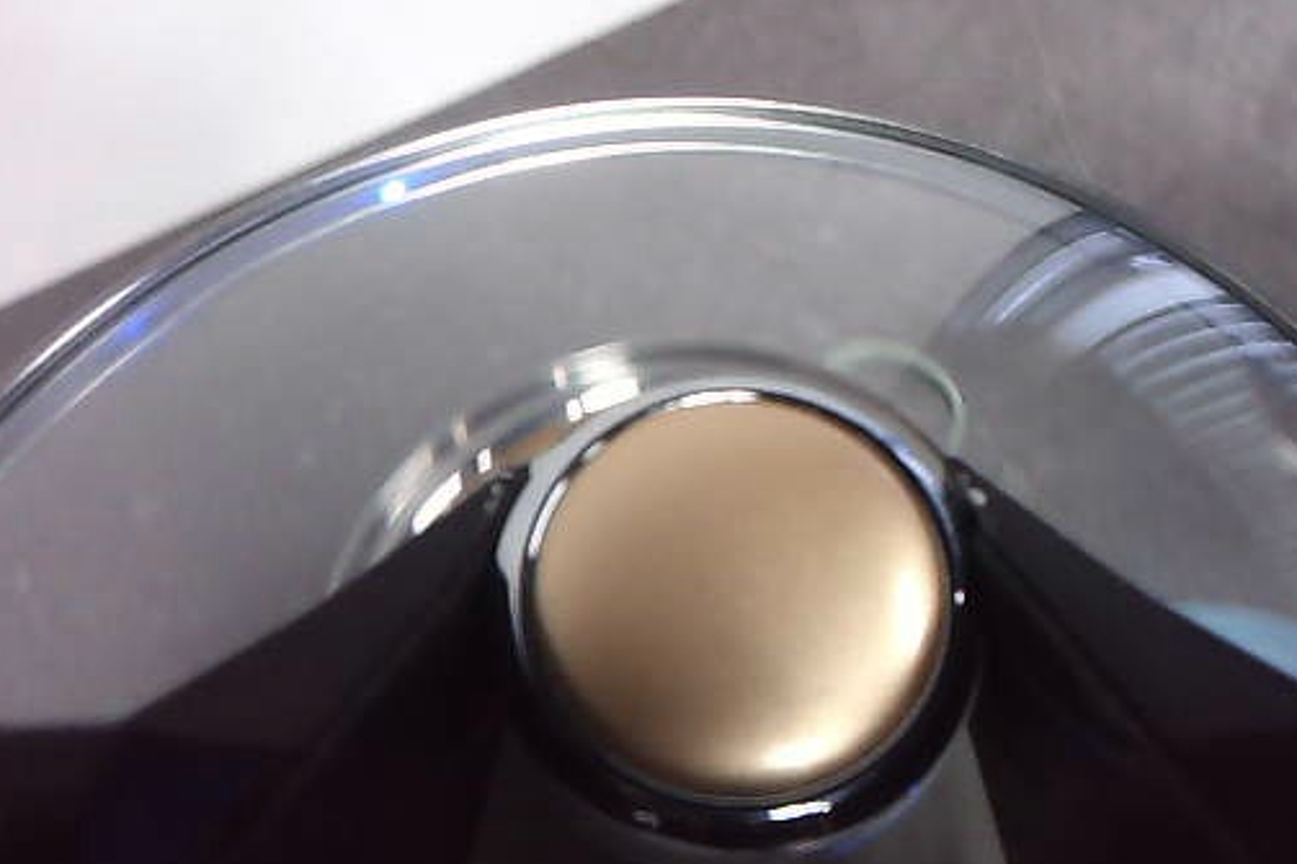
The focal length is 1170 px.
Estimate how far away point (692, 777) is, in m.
0.089
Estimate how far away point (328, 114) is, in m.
0.792
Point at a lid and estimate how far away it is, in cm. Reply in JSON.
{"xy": [400, 326], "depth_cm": 19.1}
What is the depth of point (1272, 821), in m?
0.064
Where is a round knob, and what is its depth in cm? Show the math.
Position in the image: (741, 573)
Opposite edges: (532, 600), (947, 600)
Size in the image = 947 - 532 = 415 px
Actual size ≈ 3.5 cm
Distance = focal length · actual size / size in the image = 1170 · 3.5 / 415 = 9.9 cm
